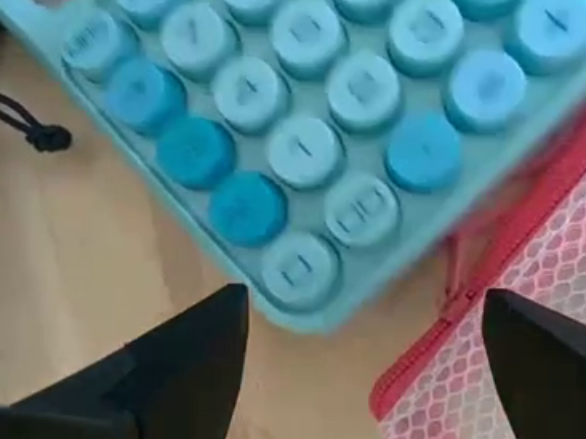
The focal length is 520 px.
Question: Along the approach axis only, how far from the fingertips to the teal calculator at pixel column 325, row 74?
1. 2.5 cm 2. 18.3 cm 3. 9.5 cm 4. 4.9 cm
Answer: 4

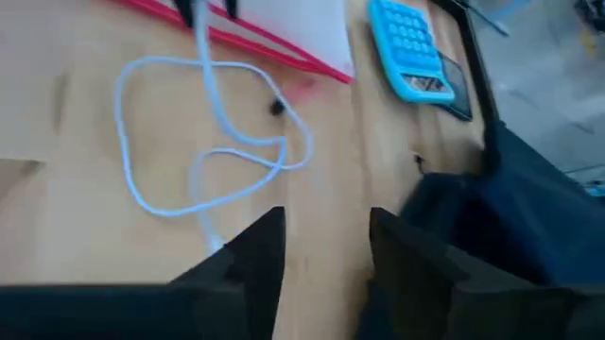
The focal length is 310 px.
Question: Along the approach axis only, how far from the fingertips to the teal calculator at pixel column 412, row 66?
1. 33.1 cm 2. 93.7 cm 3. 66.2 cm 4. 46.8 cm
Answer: 1

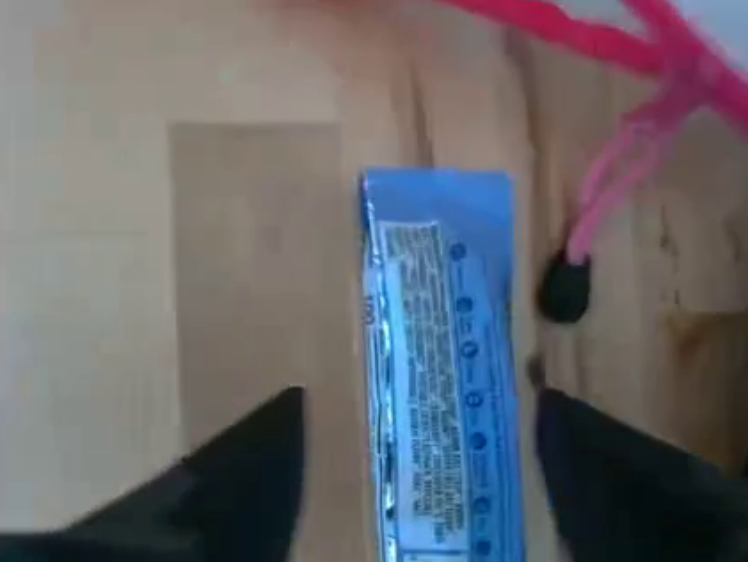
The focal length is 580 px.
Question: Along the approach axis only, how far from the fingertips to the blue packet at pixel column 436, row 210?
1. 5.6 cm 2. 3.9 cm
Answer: 2

